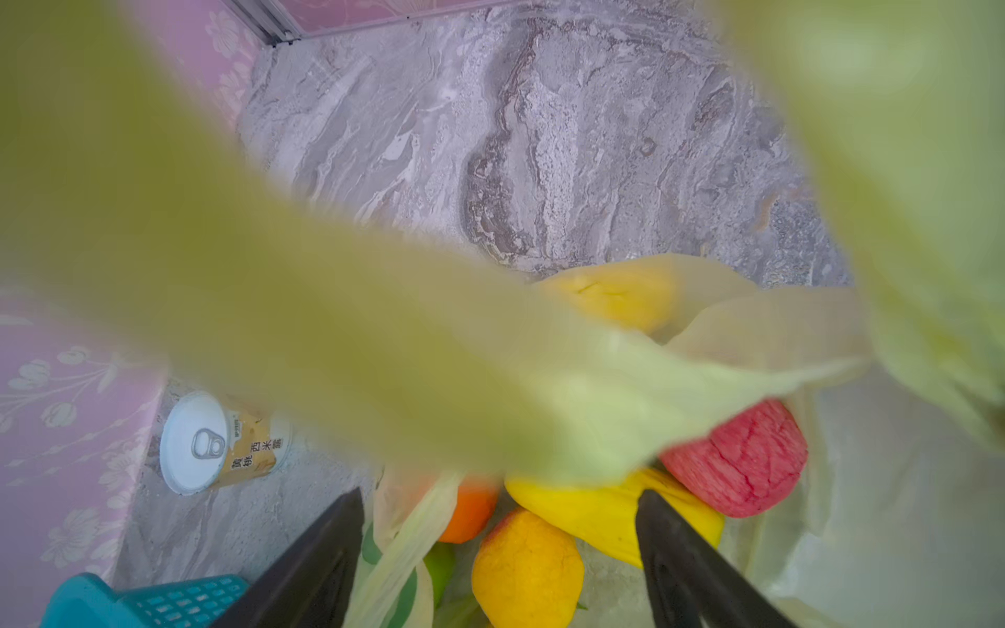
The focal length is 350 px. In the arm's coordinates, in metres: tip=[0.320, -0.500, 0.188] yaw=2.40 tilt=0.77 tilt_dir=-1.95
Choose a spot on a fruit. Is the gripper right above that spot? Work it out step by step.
Fruit: at (593, 517)
Going straight down, the gripper lands at: (573, 442)
Offset right in the picture ≈ 0.016 m
Offset up in the picture ≈ -0.030 m
Picture right, in the arm's axes = (cos(yaw), sin(yaw)) = (cos(2.40), sin(2.40)) = (-0.737, 0.675)
Picture up, in the arm's axes = (-sin(yaw), cos(yaw)) = (-0.675, -0.737)
Move = offset right × picture right + offset up × picture up = 0.016 × (-0.737, 0.675) + (-0.030) × (-0.675, -0.737) = (0.008, 0.033) m
Goal = tip + move = (0.320, -0.500) + (0.008, 0.033) = (0.328, -0.467) m
Length of the move = √(0.008² + 0.033²) = 0.034 m
Lined up (within 0.02 m)? 0.034 ≥ 0.02, so no
